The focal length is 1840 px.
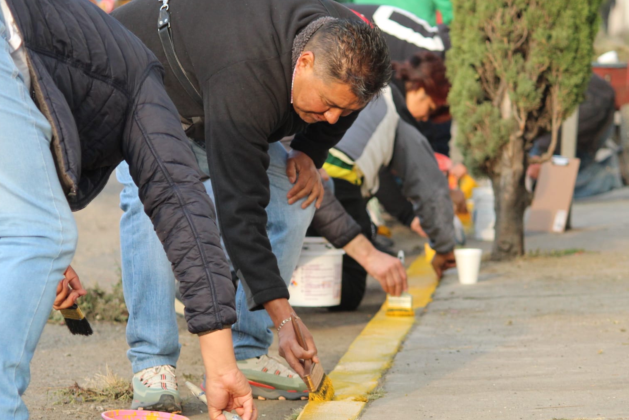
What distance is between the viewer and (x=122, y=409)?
5.72 metres

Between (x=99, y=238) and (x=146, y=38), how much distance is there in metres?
6.64

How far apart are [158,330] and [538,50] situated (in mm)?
4752

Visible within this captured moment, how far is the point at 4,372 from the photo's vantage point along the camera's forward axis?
12.8 feet

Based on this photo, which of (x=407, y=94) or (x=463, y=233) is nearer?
(x=407, y=94)

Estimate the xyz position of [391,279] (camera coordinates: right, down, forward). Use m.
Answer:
(0.33, 0.29, 7.81)

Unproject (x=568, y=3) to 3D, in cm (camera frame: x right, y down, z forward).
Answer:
(140, -114, 1015)

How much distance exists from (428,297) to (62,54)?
547cm

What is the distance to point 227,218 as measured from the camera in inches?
218

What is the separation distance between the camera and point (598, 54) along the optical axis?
76.2 feet

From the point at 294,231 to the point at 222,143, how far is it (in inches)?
48.7

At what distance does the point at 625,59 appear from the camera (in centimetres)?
2018

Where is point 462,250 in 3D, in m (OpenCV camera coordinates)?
(0.78, 0.21, 9.65)

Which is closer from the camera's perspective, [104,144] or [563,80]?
[104,144]

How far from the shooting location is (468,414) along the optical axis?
17.9ft

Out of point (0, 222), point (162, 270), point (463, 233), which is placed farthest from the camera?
point (463, 233)

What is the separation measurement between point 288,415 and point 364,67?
154 cm

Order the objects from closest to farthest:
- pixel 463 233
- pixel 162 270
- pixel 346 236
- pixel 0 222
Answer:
pixel 0 222, pixel 162 270, pixel 346 236, pixel 463 233

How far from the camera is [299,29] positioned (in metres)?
5.54

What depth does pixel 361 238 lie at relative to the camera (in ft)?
25.6

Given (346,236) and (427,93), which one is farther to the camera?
(427,93)

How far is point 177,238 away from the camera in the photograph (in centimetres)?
419

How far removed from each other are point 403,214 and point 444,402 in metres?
6.66
